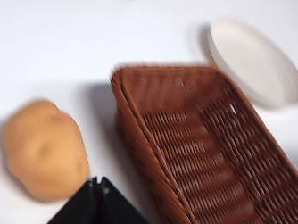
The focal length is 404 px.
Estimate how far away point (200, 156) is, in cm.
46.8
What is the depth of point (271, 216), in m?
0.442
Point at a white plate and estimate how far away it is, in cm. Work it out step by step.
Location: (255, 61)
Endpoints: (210, 22), (295, 104)
Size in the image = √((295 − 210)² + (104 − 22)²) = 118 px
Actual size ≈ 19.5 cm
Depth = focal length × actual size ÷ size in the image = 404 × 19.5 ÷ 118 = 66.8 cm
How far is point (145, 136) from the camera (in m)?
0.372
